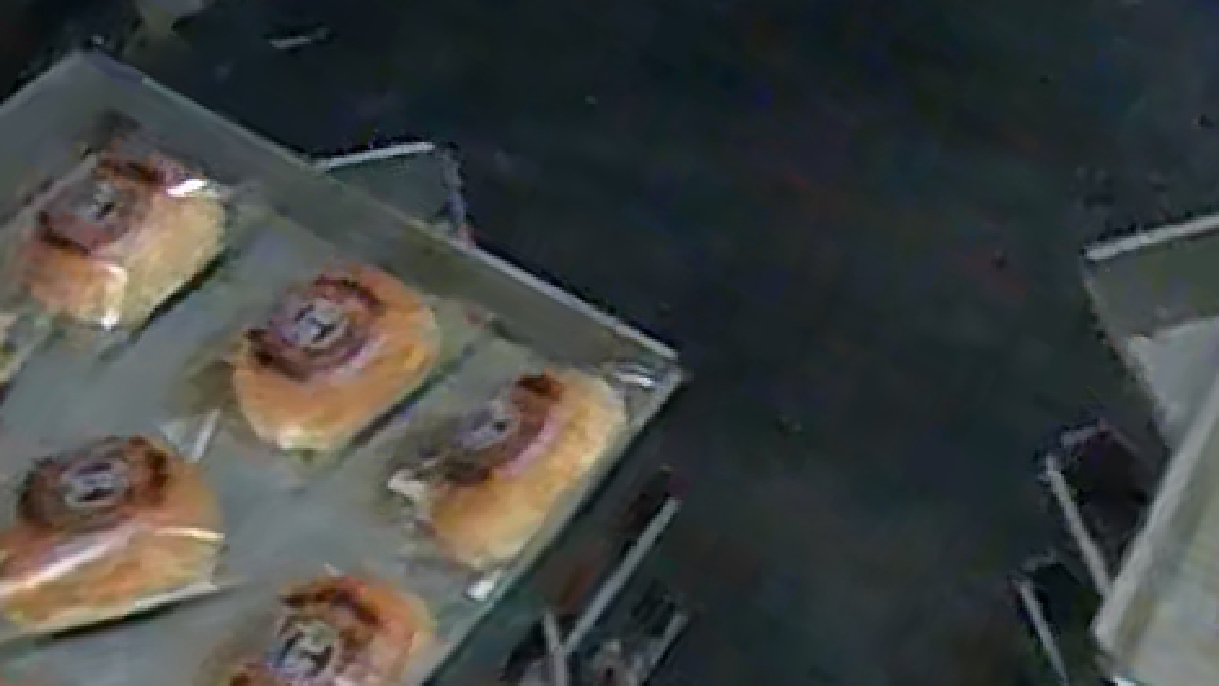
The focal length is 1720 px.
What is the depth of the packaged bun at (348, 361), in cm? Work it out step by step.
Endpoints: (253, 435), (419, 293)
Physical size ~ 10.5 cm
Apparent size = sqrt((419 - 253)**2 + (435 - 293)**2) = 218 px
Depth = focal length * physical size / apparent size = 1720 * 10.5 / 218 = 82.8 cm
